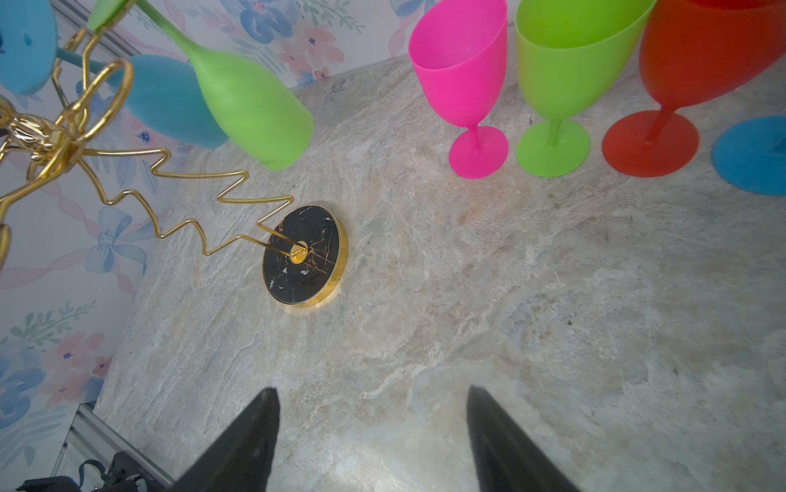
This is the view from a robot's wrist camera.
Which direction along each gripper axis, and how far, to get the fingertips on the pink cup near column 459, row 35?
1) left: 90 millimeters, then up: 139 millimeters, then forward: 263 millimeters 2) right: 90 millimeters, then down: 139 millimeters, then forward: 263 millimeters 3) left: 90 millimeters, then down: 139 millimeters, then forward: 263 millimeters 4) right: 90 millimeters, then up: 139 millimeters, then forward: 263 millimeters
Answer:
4)
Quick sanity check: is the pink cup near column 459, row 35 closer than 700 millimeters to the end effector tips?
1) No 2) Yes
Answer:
2)
